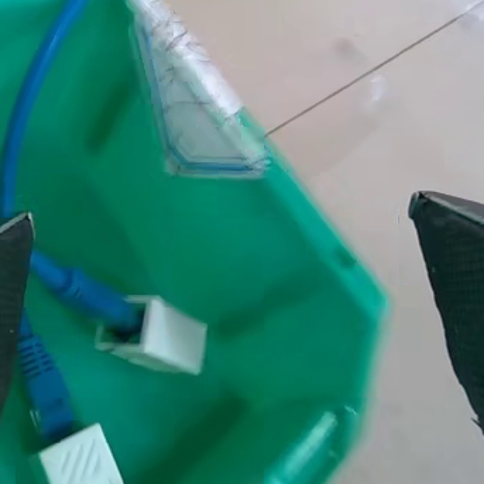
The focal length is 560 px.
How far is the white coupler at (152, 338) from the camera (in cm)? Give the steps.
True size ≈ 2.4 cm
Edges: (143, 366), (165, 301)
Size in the image = √((165 − 143)² + (366 − 301)²) = 69 px
Distance = focal length × true size / size in the image = 560 × 2.4 / 69 = 19.5 cm
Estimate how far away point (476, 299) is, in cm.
8.0
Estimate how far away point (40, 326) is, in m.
0.194
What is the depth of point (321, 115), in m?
0.346
